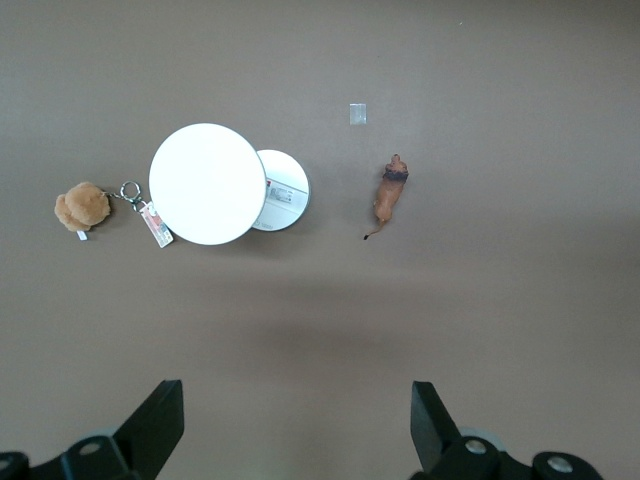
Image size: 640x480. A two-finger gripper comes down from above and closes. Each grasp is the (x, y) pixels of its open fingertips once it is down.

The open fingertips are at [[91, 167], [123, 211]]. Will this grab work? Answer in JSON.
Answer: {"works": false, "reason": "slips"}

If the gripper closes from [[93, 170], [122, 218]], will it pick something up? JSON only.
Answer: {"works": false, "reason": "slips"}

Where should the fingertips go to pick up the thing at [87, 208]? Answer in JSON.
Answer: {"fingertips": [[74, 183], [99, 233]]}

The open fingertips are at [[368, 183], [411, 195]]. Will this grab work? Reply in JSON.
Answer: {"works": true}

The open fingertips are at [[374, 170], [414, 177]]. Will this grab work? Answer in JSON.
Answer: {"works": true}

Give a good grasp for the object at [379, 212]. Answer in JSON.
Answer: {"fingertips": [[373, 185], [407, 194]]}

